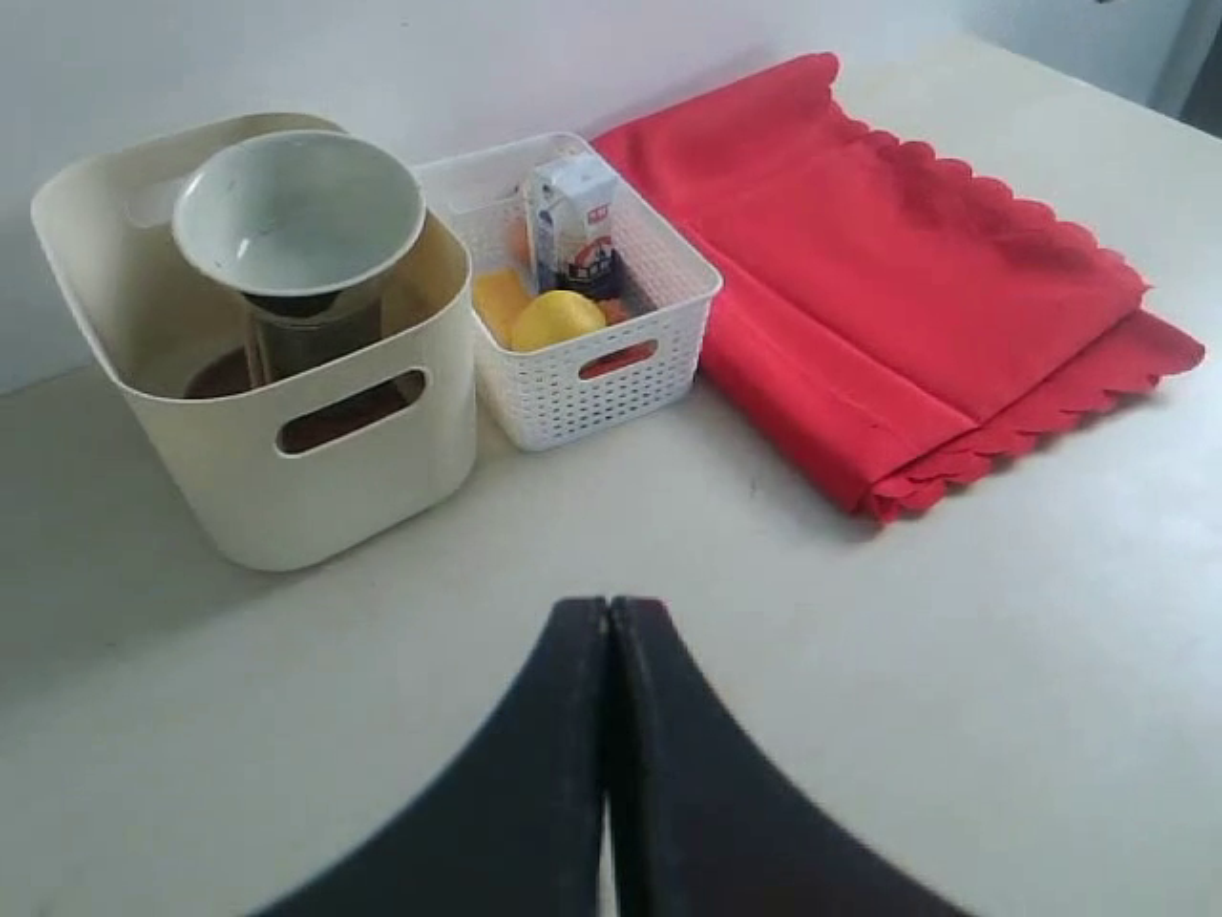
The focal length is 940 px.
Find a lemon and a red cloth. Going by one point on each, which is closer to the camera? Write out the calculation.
Lemon: pixel (558, 316), depth ~ 58.0 cm
Red cloth: pixel (913, 323), depth ~ 65.3 cm
Depths: 58.0 < 65.3
Answer: lemon
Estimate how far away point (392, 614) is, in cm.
49.4
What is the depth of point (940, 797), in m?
0.425
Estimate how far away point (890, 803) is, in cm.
42.2
